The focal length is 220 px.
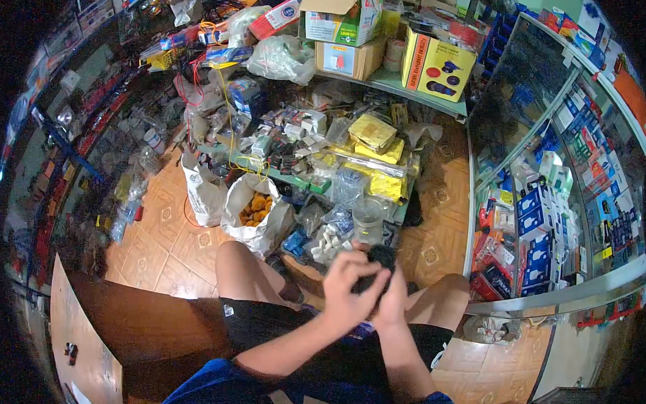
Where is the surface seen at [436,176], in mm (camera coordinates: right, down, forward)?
(723, -165, 1238)

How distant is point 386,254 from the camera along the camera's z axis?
30.5cm

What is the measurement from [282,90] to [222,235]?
883 mm

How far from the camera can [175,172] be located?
4.246 ft

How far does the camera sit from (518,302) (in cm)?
48.1

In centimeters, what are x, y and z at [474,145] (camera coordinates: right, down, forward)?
(105.9, -40.7, 120.8)

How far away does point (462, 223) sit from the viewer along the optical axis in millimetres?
1083

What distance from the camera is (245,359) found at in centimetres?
29.2

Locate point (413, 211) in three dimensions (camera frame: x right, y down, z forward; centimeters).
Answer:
(49.6, 5.1, 111.9)

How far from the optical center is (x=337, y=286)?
293 mm

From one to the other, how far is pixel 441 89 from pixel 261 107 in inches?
37.79

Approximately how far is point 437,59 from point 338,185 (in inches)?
25.00

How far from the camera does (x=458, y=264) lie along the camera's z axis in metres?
1.01

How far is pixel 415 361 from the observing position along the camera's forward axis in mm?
269

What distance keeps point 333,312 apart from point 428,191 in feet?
3.60

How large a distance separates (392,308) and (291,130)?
1004 millimetres

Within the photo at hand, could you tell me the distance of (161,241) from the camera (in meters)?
1.05

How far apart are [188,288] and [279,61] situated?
3.763 ft
